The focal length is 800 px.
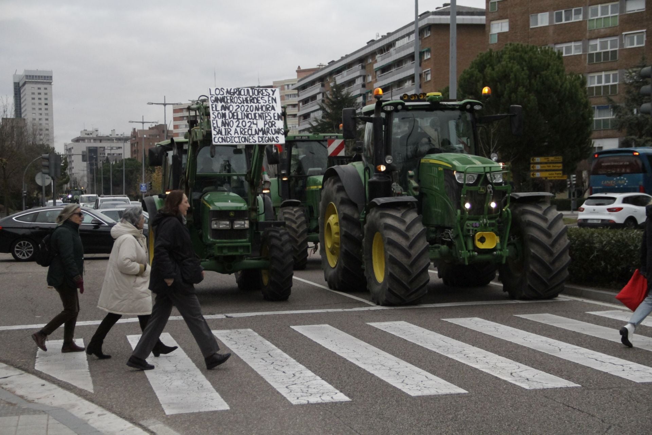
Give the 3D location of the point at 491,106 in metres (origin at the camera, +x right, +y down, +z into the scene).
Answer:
(9.36, -6.27, 45.47)

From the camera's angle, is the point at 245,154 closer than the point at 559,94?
Yes

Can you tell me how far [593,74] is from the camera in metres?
61.4

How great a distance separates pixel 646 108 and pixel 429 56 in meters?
69.4

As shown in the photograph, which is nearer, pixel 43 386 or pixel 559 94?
pixel 43 386

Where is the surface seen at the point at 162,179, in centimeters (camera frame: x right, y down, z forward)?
(-311, -72, 1534)

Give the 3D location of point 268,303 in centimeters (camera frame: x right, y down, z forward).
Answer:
(-88, 132, 1242)

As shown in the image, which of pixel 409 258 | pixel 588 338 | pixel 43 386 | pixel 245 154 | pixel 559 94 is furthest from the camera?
pixel 559 94

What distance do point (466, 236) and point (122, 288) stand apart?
5261 millimetres

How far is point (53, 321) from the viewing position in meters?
8.61

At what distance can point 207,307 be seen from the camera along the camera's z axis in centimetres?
1219

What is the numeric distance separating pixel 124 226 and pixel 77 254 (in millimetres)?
790

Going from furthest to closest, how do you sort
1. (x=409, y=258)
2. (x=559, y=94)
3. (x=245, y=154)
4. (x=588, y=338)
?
(x=559, y=94) → (x=245, y=154) → (x=409, y=258) → (x=588, y=338)

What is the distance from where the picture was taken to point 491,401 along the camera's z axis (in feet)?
20.7

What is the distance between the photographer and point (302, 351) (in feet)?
27.8

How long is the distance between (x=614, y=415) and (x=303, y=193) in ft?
44.4

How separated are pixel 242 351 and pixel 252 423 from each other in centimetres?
274

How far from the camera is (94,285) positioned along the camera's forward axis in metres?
15.7

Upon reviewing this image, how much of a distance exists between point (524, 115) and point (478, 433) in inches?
1732

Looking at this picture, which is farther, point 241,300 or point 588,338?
point 241,300

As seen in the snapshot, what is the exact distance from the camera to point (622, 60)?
2345 inches

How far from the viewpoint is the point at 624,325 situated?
32.3 feet

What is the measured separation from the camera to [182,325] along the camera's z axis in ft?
34.0
